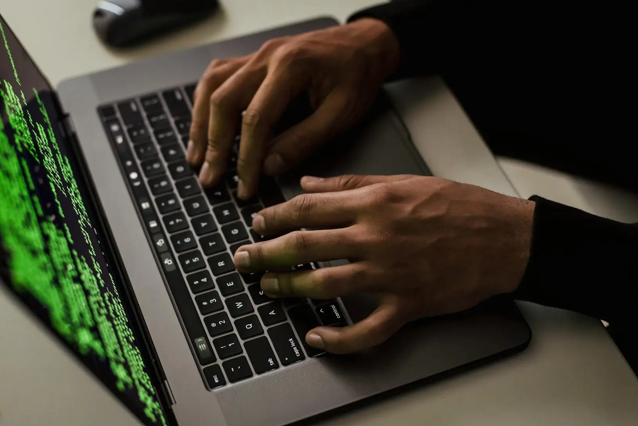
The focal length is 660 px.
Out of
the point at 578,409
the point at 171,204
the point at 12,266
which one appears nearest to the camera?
the point at 12,266

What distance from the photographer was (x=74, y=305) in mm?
454

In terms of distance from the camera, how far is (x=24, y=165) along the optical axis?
48cm

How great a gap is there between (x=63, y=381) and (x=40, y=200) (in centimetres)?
21

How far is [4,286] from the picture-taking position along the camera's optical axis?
0.37 metres

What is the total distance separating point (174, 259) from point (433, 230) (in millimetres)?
264

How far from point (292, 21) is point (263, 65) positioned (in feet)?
0.51

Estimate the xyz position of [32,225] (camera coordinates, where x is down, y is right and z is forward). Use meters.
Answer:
(0.01, -0.19, 0.44)

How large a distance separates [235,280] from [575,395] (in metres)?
0.34

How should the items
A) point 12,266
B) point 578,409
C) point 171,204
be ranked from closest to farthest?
point 12,266
point 578,409
point 171,204

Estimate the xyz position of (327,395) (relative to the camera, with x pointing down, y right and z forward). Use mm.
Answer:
(162, 7, 584)

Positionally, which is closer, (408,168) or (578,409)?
(578,409)

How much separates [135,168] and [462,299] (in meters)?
0.39

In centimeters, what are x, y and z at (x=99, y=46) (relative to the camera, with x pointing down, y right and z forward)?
(-21, -28, 85)

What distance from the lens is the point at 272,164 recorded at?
74 cm

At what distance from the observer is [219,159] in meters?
0.73

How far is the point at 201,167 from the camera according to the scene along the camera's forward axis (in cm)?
75

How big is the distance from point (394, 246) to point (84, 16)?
0.53 metres

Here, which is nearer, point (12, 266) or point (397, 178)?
point (12, 266)

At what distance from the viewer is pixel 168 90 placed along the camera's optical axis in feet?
2.66

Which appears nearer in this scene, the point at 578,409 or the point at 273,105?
the point at 578,409

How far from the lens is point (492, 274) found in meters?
0.64

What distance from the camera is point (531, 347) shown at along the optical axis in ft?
2.12
